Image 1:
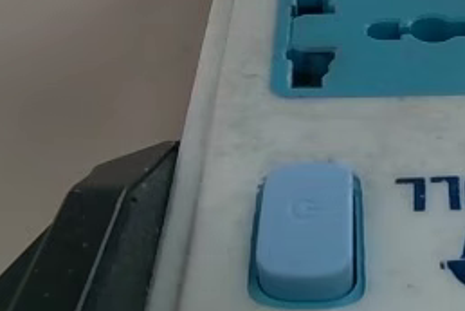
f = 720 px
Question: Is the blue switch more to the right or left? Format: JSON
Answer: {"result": "right"}

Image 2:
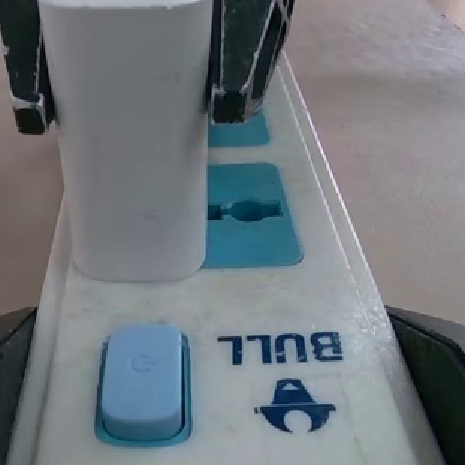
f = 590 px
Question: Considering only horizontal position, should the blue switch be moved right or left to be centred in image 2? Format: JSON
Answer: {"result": "right"}

